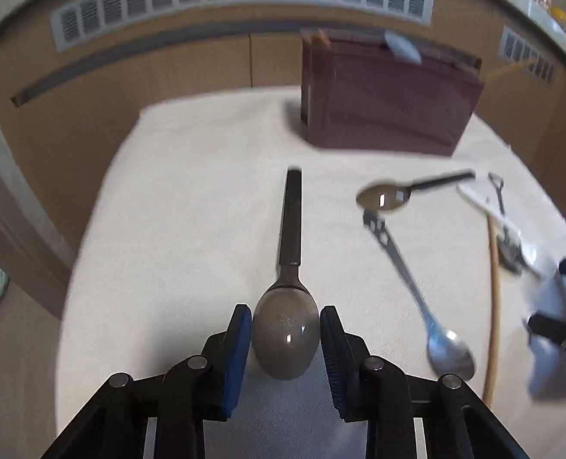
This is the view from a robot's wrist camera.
Can you tell me whether the spot at column 350, row 230 or the spot at column 260, row 427 is closer to the camera?
=> That's the spot at column 260, row 427.
is the spot at column 92, row 390 nearer to camera compared to the spot at column 477, row 237
Yes or no?
=> yes
depth of the spot at column 245, row 125
I need it in metres.
=> Close to 0.280 meters.
Between the spot at column 145, row 374 and the spot at column 474, row 315, which is further from where the shot was taken?
=> the spot at column 474, row 315
I want to know how far the spot at column 477, row 237 is from the spot at column 350, row 230. I need it in metres.
=> Best guess: 0.117 meters.
